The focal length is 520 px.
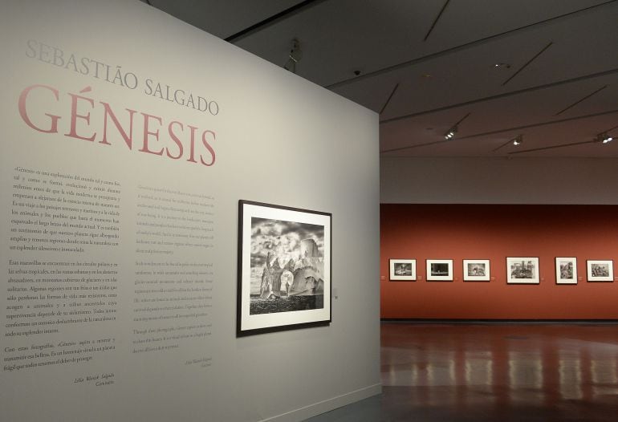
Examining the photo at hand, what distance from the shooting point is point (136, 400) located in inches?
195

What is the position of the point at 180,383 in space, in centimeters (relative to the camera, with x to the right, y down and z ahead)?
(-132, 177, 538)

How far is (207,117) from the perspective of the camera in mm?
5926

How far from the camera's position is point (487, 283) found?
18250 millimetres

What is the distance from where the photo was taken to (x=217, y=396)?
5758 mm

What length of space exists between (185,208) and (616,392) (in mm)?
7719

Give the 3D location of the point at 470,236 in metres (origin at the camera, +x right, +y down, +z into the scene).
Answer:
(5.69, 0.89, 18.45)

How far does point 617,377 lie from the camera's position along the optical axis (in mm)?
9859

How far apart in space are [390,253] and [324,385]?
11606mm

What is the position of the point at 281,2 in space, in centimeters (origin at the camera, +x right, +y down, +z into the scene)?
(-39, -293, 738)

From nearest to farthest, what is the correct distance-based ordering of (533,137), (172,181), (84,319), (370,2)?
(84,319), (172,181), (370,2), (533,137)

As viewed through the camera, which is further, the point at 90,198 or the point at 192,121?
the point at 192,121

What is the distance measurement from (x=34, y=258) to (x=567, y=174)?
1802cm

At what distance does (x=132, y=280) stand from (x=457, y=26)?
20.2ft

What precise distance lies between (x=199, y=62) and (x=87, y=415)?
12.3 feet

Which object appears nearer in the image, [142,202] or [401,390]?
[142,202]

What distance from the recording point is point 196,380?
218 inches

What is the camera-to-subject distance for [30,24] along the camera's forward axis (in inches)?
175

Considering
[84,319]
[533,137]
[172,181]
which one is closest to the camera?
[84,319]

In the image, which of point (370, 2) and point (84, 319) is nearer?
point (84, 319)

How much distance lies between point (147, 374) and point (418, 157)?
48.8 feet

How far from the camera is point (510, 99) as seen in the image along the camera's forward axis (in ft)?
38.7

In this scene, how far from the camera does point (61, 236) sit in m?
4.47
